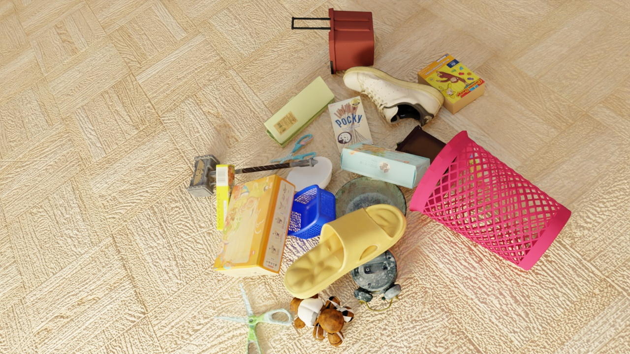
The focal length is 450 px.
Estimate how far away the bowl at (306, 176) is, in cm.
100.9
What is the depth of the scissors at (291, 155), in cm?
106.2
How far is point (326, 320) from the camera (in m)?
0.822
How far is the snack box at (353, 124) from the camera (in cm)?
107.0
